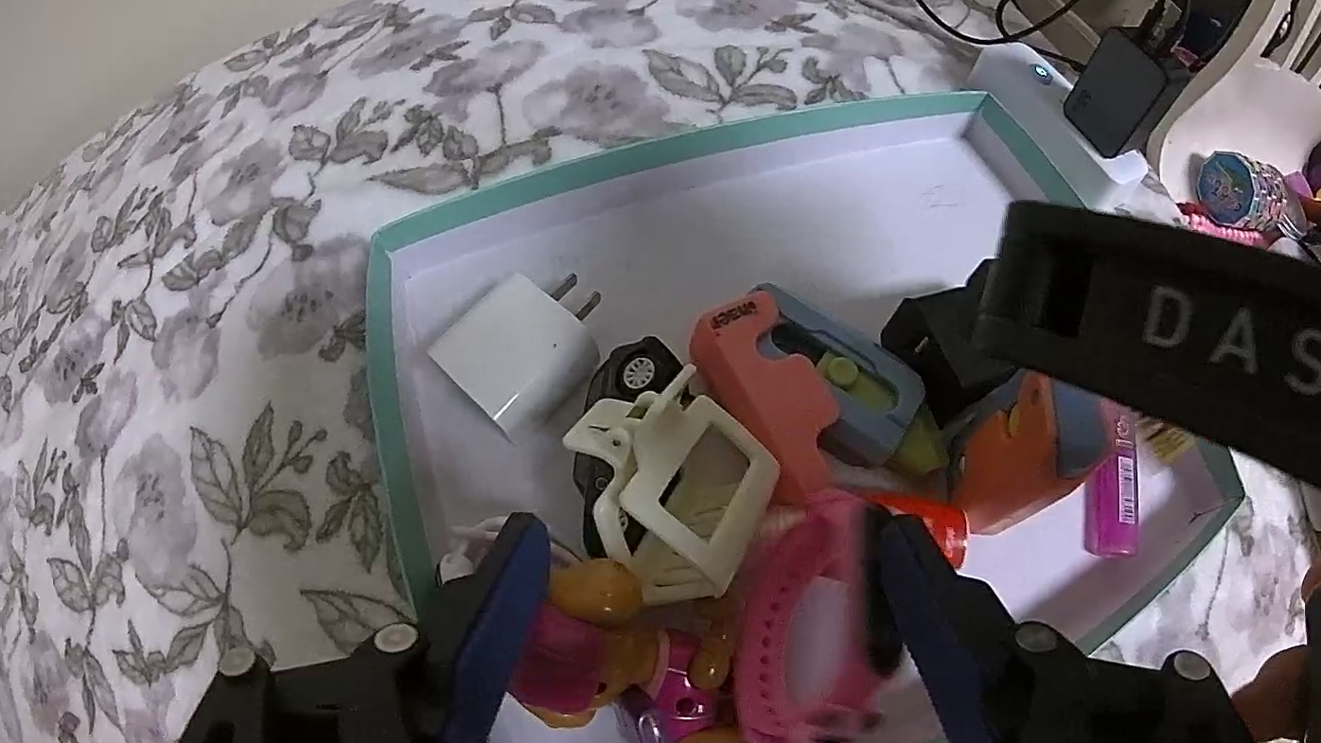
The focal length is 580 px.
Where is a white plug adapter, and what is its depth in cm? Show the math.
Position in the image: (516, 358)
Opposite edges: (471, 398), (566, 307)
Span in the image = √((566 - 471)² + (398 - 307)²) = 132 px
Actual span ≈ 4.2 cm
Depth = focal length × actual span / span in the image = 580 × 4.2 / 132 = 18.5 cm
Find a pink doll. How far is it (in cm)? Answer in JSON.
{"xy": [572, 632], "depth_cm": 11.4}
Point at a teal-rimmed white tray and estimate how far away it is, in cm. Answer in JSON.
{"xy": [385, 329], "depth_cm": 18.6}
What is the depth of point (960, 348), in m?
0.18
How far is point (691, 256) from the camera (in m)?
0.23
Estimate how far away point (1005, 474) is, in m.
0.15
